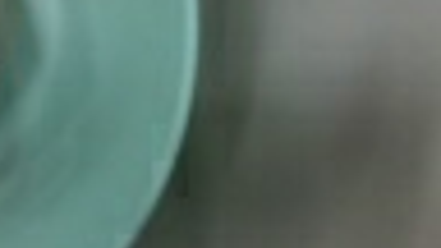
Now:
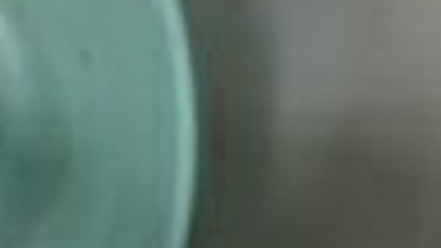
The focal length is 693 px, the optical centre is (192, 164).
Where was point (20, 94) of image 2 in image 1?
[52, 15]
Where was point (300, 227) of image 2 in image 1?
[281, 132]
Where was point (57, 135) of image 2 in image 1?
[82, 49]
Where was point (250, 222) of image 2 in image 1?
[240, 127]
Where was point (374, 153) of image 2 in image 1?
[343, 70]
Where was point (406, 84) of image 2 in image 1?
[370, 13]
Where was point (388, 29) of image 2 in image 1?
out of view
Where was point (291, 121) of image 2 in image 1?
[275, 43]
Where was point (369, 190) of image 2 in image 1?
[338, 101]
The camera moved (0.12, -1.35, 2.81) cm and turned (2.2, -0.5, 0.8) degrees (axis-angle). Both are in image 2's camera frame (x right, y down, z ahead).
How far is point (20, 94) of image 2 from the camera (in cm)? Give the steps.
In image 1: (52, 15)
Lens distortion: small
Without the rotation = (52, 15) rotated by (-2.2, 0.5, -0.8) degrees = (57, 45)
Shift in y = 45 − 94 = -49 px
Pixels from centre = 45 − 164 = -119 px
Depth = (focal length × move down − pixels from centre × move ahead) / shift = (693 × (-1.35) − (-119) × 2.81) / (-49) = (-935.55 − (-334.39)) / (-49) = -601.16 / (-49) = 12.3 cm
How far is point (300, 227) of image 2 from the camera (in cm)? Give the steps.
In image 1: (281, 132)
Lens distortion: small
Without the rotation = (281, 132) rotated by (-2.2, 0.5, -0.8) degrees = (287, 157)
Shift in y = 157 − 227 = -70 px
Pixels from centre = 157 − 164 = -7 px
Depth = (focal length × move down − pixels from centre × move ahead) / shift = (693 × (-1.35) − (-7) × 2.81) / (-70) = (-935.55 − (-19.67)) / (-70) = -915.88 / (-70) = 13.1 cm
